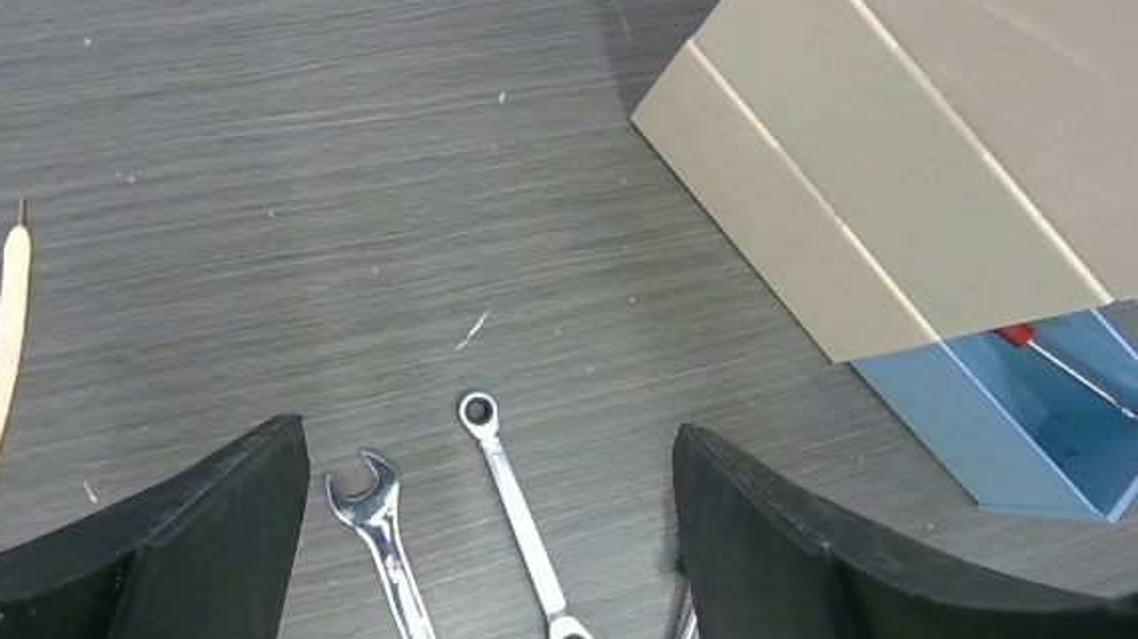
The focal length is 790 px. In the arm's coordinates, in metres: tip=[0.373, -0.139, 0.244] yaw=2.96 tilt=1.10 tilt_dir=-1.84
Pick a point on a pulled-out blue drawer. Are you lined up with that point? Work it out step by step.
Pulled-out blue drawer: pixel (1029, 442)
Where the gripper would land if lowered straight down: (409, 481)
Error right in the image: about 0.268 m
Error up in the image: about 0.019 m
Image right, in the arm's axes = (cos(yaw), sin(yaw)) = (cos(2.96), sin(2.96)) = (-0.984, 0.181)
Image up, in the arm's axes = (-sin(yaw), cos(yaw)) = (-0.181, -0.984)
Move = error right * image right + error up * image up = 0.268 * (-0.984, 0.181) + 0.019 * (-0.181, -0.984) = (-0.267, 0.030) m
Goal = tip + move = (0.373, -0.139) + (-0.267, 0.030) = (0.106, -0.109) m
Distance to move = sqrt((-0.267)^2 + 0.030^2) = 0.269 m
Lined up (within 0.02 m)? 0.269 >= 0.02, so no
